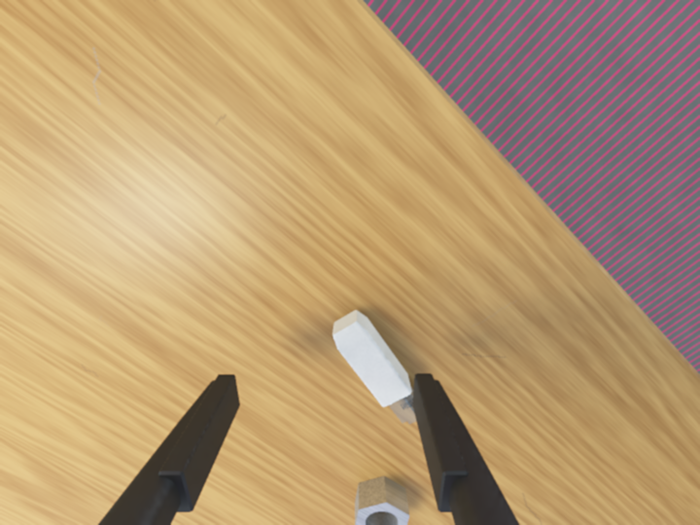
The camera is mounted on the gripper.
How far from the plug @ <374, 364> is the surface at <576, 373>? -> Estimated: 9.5 cm.
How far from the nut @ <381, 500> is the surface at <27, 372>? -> Estimated: 18.2 cm.
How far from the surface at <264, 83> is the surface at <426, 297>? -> Estimated: 10.1 cm.
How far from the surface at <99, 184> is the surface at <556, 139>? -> Estimated: 106.1 cm.
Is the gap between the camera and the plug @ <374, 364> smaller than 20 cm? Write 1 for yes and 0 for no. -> 1
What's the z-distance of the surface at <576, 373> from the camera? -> Its depth is about 13.9 cm.
